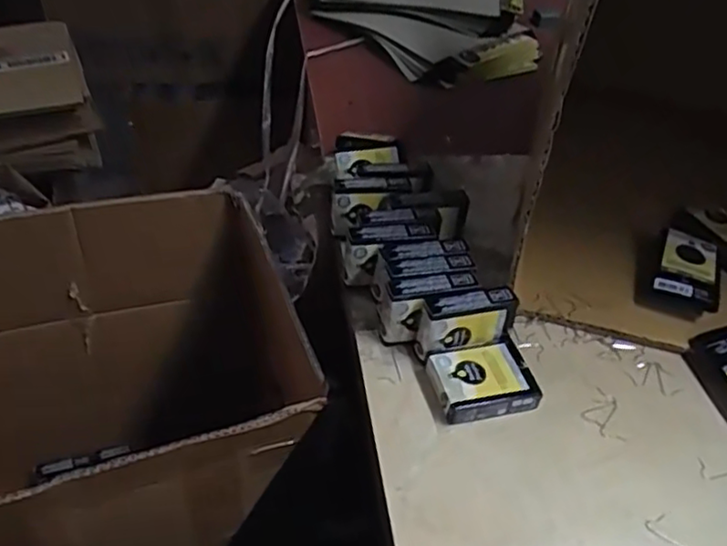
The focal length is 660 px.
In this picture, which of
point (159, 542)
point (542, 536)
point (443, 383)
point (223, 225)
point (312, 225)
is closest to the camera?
point (542, 536)

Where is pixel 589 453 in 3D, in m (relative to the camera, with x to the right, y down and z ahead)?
(0.161, 0.128, 0.468)

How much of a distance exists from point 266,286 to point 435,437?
14.41 inches

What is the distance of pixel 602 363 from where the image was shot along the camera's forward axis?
0.531 metres

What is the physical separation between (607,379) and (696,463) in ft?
0.281

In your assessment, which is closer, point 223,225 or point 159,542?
point 159,542

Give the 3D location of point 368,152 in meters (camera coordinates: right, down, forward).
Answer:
(0.006, -0.122, 0.669)

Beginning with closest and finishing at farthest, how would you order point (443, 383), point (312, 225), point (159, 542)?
point (443, 383)
point (159, 542)
point (312, 225)

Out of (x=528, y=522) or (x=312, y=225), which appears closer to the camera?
(x=528, y=522)

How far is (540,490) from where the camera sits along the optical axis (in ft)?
1.451

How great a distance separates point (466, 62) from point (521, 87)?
8.9 cm

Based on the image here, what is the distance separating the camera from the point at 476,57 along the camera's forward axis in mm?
933

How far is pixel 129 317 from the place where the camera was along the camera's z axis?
829 mm

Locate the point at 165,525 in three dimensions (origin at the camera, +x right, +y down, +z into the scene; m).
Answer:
(-0.168, 0.214, 0.558)

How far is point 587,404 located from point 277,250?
0.657 m

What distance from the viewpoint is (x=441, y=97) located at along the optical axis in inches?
35.45

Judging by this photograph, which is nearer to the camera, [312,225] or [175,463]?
[175,463]

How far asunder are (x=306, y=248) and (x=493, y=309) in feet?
1.853

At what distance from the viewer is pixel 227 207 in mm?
757

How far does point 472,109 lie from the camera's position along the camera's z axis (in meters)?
0.923

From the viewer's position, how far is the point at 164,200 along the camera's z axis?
0.746 meters

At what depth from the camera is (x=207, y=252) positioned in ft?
2.601

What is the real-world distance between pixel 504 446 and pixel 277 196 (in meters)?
0.673
